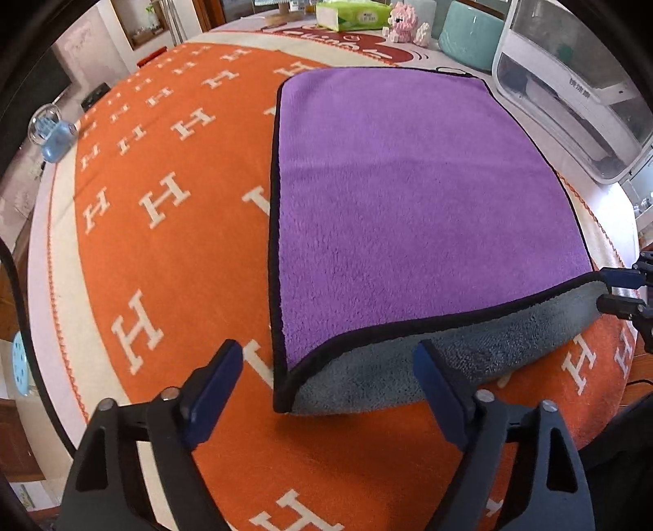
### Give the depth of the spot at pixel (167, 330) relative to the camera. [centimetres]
14.4

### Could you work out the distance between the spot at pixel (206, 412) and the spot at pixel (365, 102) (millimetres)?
264

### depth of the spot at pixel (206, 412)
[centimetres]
7.1

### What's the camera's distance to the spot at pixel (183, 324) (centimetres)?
14.5

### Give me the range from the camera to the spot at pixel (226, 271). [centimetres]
15.5

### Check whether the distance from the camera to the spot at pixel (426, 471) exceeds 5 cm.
yes

